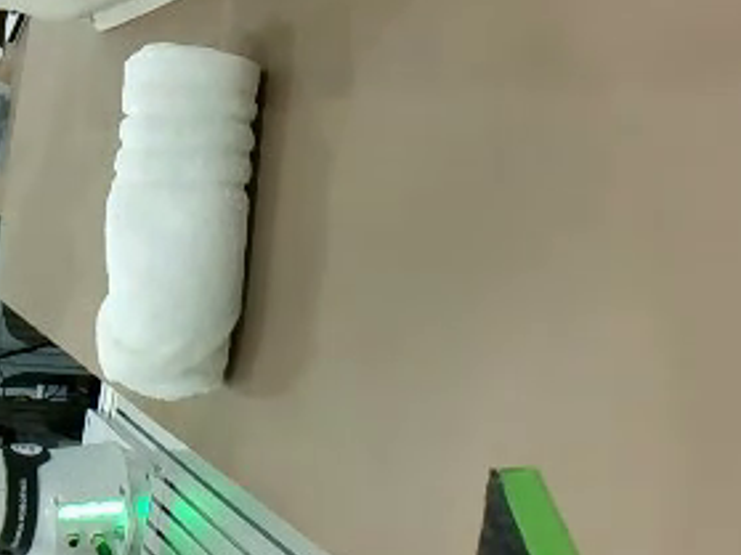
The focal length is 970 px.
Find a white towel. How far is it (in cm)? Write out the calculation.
Location: (176, 216)
Edge pixels: (163, 400), (191, 45)
Span in the image = √((191 − 163)² + (400 − 45)²) = 356 px
Real span ≈ 21.2 cm
Distance from the camera = focal length × real span ÷ span in the image = 970 × 21.2 ÷ 356 = 57.8 cm
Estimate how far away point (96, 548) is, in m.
1.03
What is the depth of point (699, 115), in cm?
30.2
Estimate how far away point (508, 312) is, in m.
0.38
